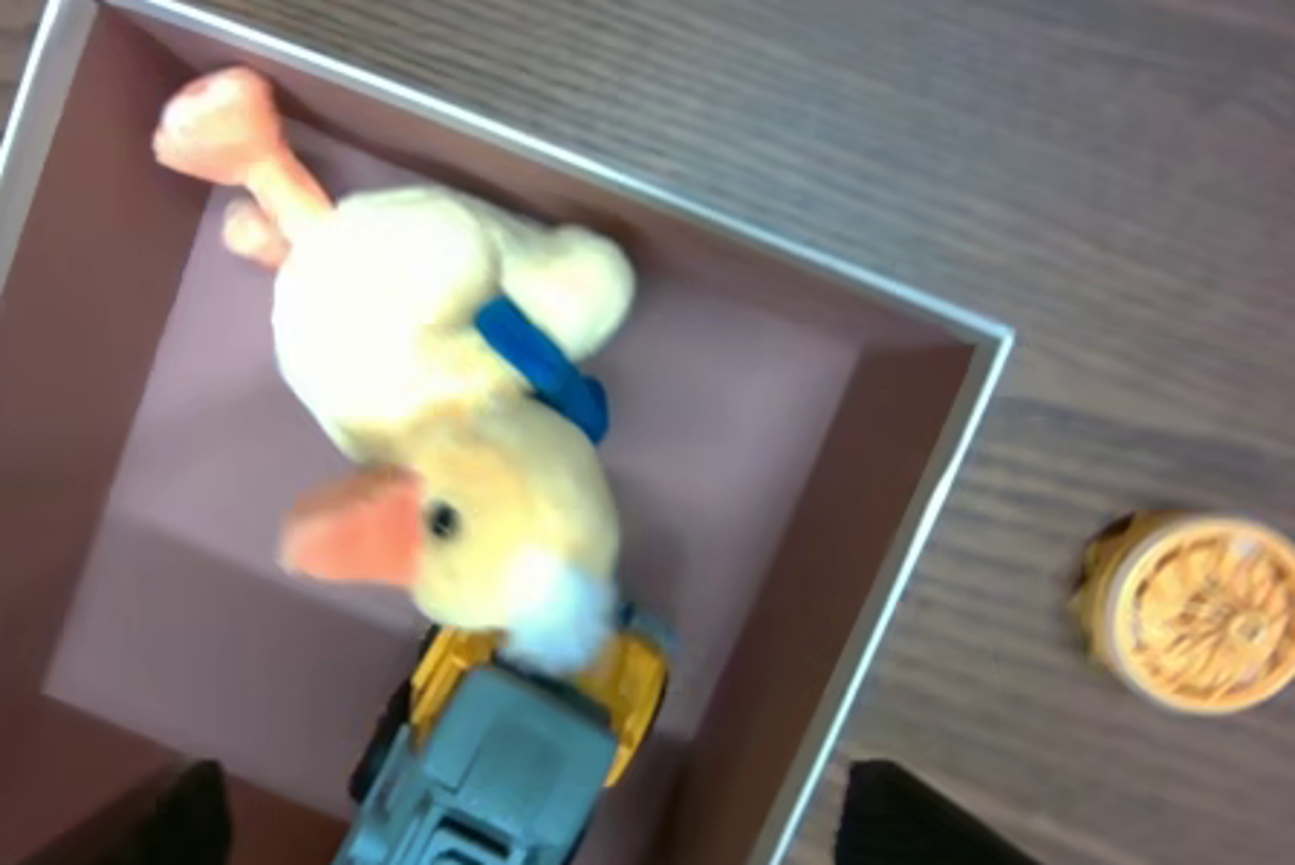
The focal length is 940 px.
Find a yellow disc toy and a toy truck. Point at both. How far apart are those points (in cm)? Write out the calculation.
Yellow disc toy: pixel (1203, 591), depth ≈ 23.7 cm
Toy truck: pixel (504, 747), depth ≈ 20.8 cm
Difference in the image plane ≈ 18.1 cm
Depth difference = 23.7 - 20.8 = 2.9 cm
Straight-line distance = sqrt(difference in the image plane^2 + depth difference^2) = sqrt(18.1^2 + 2.9^2) = 18.3 cm
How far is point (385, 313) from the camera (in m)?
0.208
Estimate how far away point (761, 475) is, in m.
0.265
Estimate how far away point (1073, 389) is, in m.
0.258
